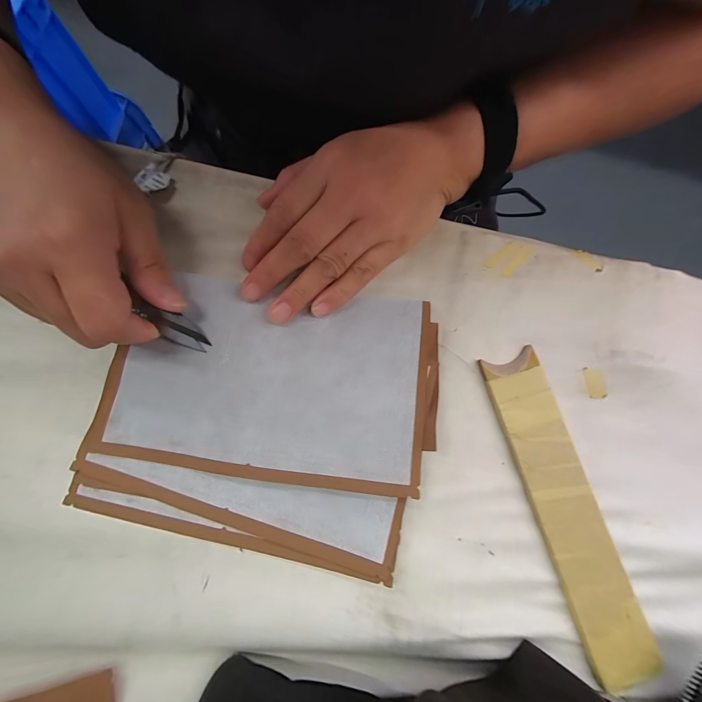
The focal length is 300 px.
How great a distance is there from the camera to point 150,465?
0.176 m

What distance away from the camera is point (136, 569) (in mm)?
168

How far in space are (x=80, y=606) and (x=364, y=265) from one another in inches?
9.81

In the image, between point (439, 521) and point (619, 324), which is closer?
point (439, 521)

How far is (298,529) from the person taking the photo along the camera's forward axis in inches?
6.60

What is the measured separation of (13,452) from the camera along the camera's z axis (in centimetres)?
18.2

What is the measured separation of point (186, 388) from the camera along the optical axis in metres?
0.183

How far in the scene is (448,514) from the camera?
6.69 inches

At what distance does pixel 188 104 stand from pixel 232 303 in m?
0.311

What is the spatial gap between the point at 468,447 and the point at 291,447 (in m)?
0.103

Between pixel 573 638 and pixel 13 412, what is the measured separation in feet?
1.136

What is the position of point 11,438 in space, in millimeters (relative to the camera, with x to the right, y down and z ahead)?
(-206, 53, 184)

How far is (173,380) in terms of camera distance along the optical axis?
0.606 feet

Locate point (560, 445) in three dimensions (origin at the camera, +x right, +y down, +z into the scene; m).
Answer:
(0.121, 0.055, 0.176)

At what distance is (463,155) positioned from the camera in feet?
0.641

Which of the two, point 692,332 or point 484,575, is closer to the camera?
point 484,575

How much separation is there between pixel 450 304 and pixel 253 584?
197mm

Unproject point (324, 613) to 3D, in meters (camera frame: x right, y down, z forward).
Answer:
(-0.014, 0.139, 0.161)

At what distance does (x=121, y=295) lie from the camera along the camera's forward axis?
149 mm

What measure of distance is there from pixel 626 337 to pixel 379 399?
157 mm
